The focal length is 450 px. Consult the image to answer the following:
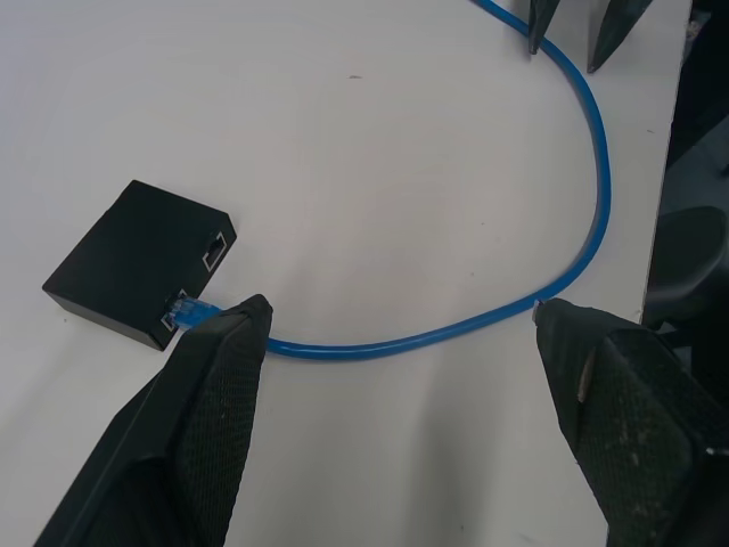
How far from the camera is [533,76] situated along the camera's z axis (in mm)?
255

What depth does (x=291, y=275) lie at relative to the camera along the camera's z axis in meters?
0.19

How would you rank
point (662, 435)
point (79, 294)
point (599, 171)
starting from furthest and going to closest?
point (599, 171)
point (79, 294)
point (662, 435)

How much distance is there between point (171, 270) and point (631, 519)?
153 mm

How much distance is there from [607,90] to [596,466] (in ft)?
0.81

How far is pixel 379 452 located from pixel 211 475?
0.10 meters

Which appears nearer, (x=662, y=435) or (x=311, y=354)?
(x=662, y=435)

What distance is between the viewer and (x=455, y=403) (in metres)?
0.17

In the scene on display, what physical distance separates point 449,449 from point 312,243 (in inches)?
3.91

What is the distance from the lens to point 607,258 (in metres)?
0.20

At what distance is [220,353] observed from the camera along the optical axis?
0.238 ft

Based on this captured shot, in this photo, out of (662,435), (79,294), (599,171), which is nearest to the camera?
(662,435)

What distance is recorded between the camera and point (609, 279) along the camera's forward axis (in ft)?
0.64

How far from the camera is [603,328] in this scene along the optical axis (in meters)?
0.07

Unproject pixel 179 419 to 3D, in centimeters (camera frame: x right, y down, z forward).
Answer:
(-2.5, 1.9, 6.0)

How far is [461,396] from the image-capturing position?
16.7cm

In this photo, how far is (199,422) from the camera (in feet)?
0.21

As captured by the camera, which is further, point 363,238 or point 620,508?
point 363,238

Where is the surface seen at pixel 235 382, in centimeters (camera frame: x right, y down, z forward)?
(-2.3, 1.9, 7.9)

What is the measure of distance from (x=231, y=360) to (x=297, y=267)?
11.4 centimetres

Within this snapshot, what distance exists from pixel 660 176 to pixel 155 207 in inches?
9.41

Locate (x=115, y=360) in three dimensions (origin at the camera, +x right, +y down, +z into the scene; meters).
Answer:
(-0.094, 0.032, 0.168)

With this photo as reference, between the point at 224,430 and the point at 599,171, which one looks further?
the point at 599,171
